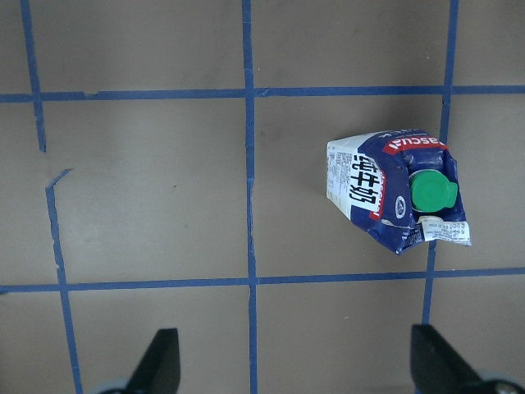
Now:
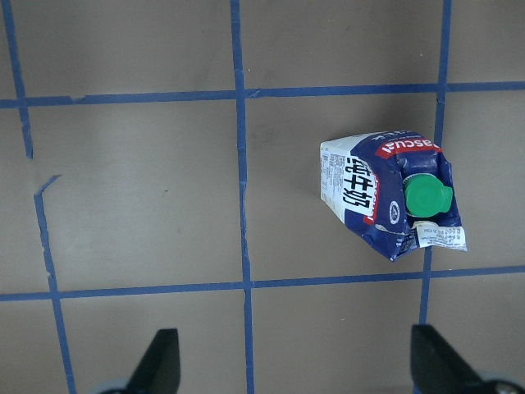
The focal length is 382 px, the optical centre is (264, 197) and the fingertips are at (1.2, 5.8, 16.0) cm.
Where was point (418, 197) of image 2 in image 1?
[424, 192]
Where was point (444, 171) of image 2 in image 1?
[449, 168]
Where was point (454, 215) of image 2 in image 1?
[459, 210]
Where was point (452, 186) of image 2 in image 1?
[457, 182]
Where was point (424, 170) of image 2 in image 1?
[430, 166]
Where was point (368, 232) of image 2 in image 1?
[374, 227]
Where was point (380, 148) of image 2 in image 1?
[387, 144]
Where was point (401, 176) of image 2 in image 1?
[407, 171]
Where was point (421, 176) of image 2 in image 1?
[427, 172]
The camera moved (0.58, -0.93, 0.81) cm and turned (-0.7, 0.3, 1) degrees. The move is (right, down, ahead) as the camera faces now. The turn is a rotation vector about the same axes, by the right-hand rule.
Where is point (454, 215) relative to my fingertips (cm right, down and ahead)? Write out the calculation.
In image 1: (459, 210)
Lens distortion: small
Without the rotation = (459, 210) rotated by (0.7, -0.3, -1) degrees = (457, 202)
Disparity in y = 202 − 215 = -13 px
Pixels from centre = 202 − 197 = 5 px
Depth = (focal length × move down − pixels from centre × move ahead) ÷ disparity = (382 × (-0.93) − 5 × 0.81) ÷ (-13) = (-355.26 − 4.05) ÷ (-13) = -359.31 ÷ (-13) = 27.6 cm
Right of the camera = (x − centre x) × depth ÷ focal length = (454 − 264) × 27.6 ÷ 382 = 13.7 cm
Down from the camera = (y − centre y) × depth ÷ focal length = (215 − 197) × 27.6 ÷ 382 = 1.3 cm
Offset = (right, down, depth) − fingertips = (13.7, 1.3, 27.6) − (1.2, 5.8, 16.0) = (12.5, -4.5, 11.6) cm
Between the fingers? no
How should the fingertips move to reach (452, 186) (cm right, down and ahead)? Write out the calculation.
In image 1: (457, 182)
Lens distortion: small
Without the rotation = (457, 182) rotated by (0.7, -0.3, -1) degrees = (454, 174)
Disparity in y = 174 − 186 = -12 px
Pixels from centre = 174 − 197 = -23 px
Depth = (focal length × move down − pixels from centre × move ahead) ÷ disparity = (382 × (-0.93) − (-23) × 0.81) ÷ (-12) = (-355.26 − (-18.63)) ÷ (-12) = -336.63 ÷ (-12) = 28.1 cm
Right of the camera = (x − centre x) × depth ÷ focal length = (452 − 264) × 28.1 ÷ 382 = 13.8 cm
Down from the camera = (y − centre y) × depth ÷ focal length = (186 − 197) × 28.1 ÷ 382 = -0.8 cm
Offset = (right, down, depth) − fingertips = (13.8, -0.8, 28.1) − (1.2, 5.8, 16.0) = (12.6, -6.6, 12.1) cm
Between the fingers? no
